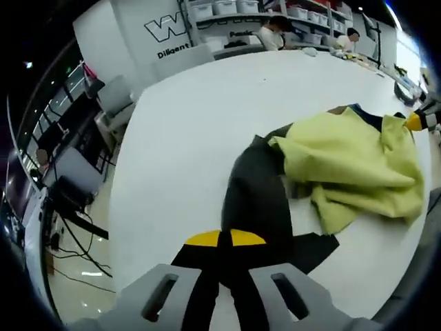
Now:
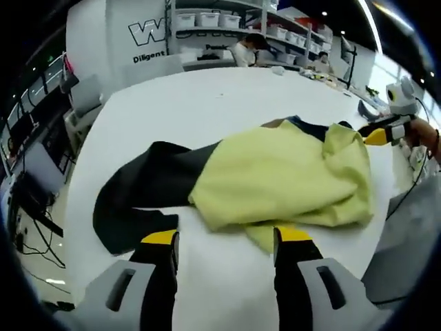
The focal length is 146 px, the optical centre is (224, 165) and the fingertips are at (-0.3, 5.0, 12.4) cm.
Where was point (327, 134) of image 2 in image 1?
[383, 124]
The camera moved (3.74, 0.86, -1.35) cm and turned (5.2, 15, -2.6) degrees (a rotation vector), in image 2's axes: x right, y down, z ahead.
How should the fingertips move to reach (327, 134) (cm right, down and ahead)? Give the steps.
Match in image 1: (383, 124)
Lens distortion: too large to triangulate
Depth by eye ≈ 23.8 cm
Right of the camera ≈ 21.0 cm
Down from the camera ≈ -6.3 cm
From the fingertips = (right, down, depth) - fingertips = (21.0, -6.3, 23.8) - (-0.3, 5.0, 12.4) = (21.3, -11.3, 11.4) cm
Between the fingers? no
